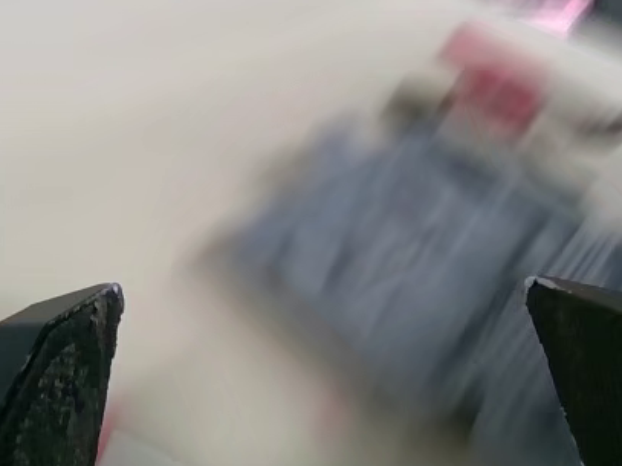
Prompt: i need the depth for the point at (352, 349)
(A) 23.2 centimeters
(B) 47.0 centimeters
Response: (A)

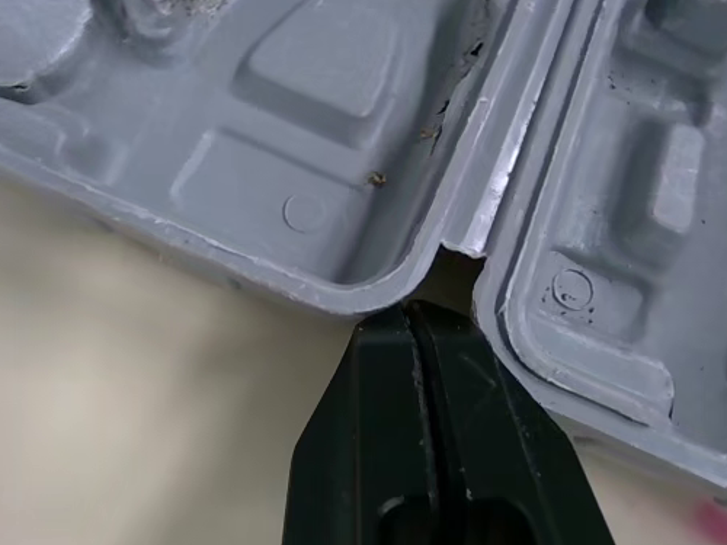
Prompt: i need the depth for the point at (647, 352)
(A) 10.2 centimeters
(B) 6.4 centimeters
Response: (A)

